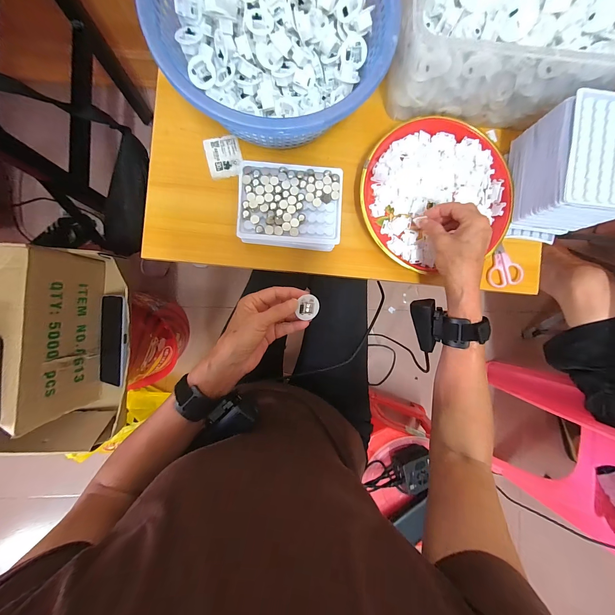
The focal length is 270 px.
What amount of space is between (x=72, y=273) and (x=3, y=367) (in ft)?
0.507

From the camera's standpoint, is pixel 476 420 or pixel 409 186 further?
pixel 409 186

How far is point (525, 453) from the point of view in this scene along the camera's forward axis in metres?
1.054

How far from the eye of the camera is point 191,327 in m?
0.853

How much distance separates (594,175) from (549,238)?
0.125 metres

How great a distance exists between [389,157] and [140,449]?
484 millimetres

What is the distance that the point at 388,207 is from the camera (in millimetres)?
401

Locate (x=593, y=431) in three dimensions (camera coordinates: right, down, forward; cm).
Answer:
(62.9, 27.4, 60.3)

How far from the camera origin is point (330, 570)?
183 mm

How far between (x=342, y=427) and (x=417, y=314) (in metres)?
0.207

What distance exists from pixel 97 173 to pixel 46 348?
16.62 inches

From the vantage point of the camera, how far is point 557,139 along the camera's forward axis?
1.085 ft

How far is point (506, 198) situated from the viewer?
15.57 inches

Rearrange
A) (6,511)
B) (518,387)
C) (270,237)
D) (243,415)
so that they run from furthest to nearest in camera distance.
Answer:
1. (6,511)
2. (518,387)
3. (270,237)
4. (243,415)

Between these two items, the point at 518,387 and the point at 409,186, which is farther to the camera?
the point at 518,387

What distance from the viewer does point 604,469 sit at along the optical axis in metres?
0.607

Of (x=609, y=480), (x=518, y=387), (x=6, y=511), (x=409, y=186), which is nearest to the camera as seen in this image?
(x=409, y=186)

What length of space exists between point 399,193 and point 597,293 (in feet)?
1.636

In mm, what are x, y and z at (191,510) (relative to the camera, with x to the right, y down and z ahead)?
(-85, 150, 202)

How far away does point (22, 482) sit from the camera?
4.034ft

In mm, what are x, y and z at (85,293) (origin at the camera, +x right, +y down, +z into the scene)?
(-376, -25, 465)

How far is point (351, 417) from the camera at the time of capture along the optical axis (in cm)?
47.6

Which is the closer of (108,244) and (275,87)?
(275,87)
